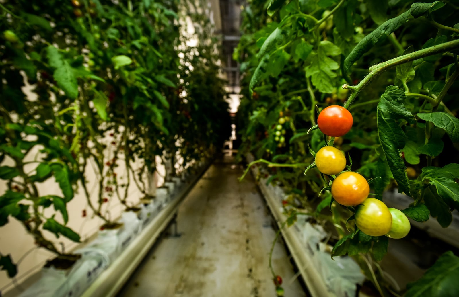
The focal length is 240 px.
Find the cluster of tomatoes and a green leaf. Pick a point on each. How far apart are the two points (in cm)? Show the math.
Cluster of tomatoes: pixel (354, 181), depth ~ 22.7 cm
Green leaf: pixel (394, 132), depth ~ 25.1 cm
Gap across the image ~ 7.2 cm
Depth gap = 25.1 - 22.7 = 2.4 cm
Total distance = sqrt(gap across the image**2 + depth gap**2) = sqrt(7.2**2 + 2.4**2) = 7.6 cm
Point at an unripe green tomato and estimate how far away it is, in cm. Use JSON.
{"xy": [373, 218], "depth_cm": 23.4}
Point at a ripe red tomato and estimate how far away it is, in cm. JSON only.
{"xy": [350, 189], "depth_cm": 22.7}
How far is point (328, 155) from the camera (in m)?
0.230
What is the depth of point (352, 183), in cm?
22.7
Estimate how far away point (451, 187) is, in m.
0.273
